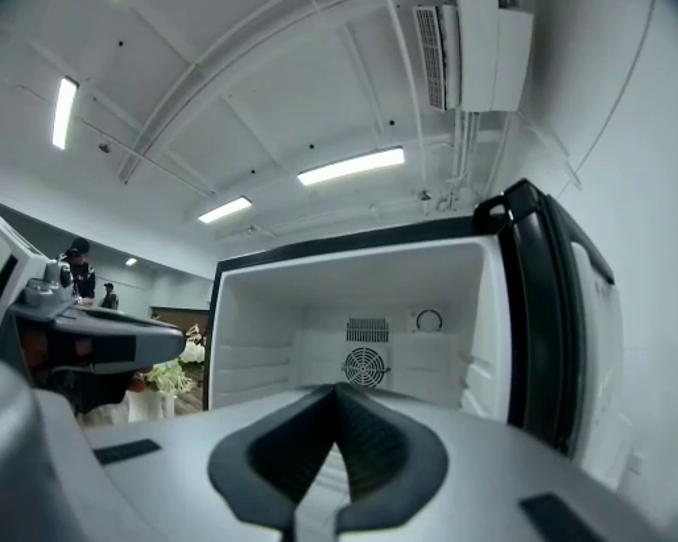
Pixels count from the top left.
1. How far does the camera sit from the point at (330,216)? I need it in feet. Tell me briefly.
Maybe 11.4 ft.
2. What's the distance to the point at (356,215) from the camera position? I need it in feet. Tell me briefly.
About 11.2 ft.
3. What's the additional depth of the point at (264,173) compared with the point at (461,315)? I need it in feet. Answer in a sentence.
I'd say 8.4 ft.
4. Say whether the point at (435,364) sits closer to the lens than the fan at pixel (366,365) does.
Yes
5. What's the 3D distance the point at (356,215) to the fan at pixel (366,365)? I need it in feet. Tell me briefly.
approx 10.7 ft
6. Of the point at (297,205) and the point at (362,296), which sits deeper in the scene? Answer in a sentence.
The point at (297,205) is further.
